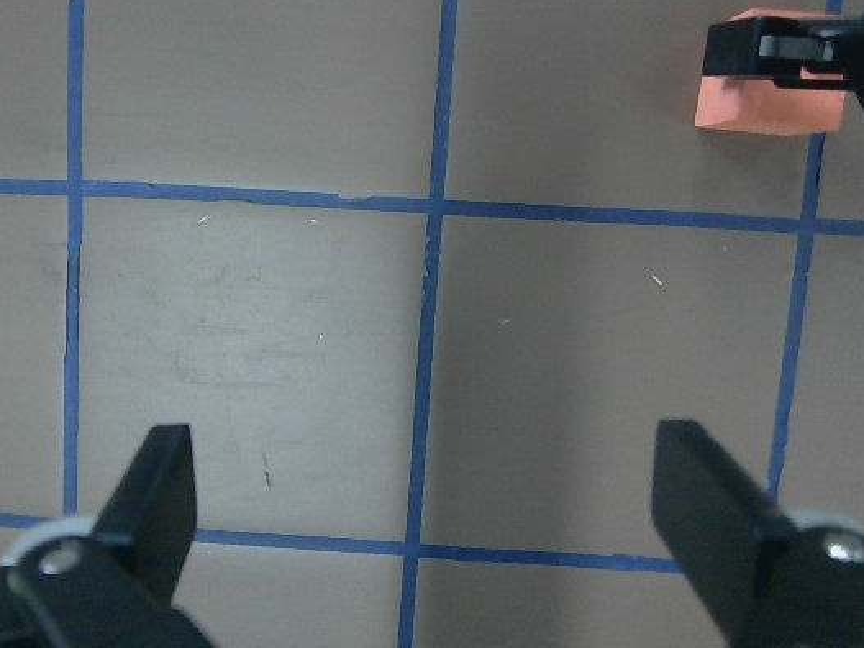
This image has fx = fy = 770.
The orange block at <732, 105>: nearer than 630 millimetres to the end effector's fingertips? Yes or no? Yes.
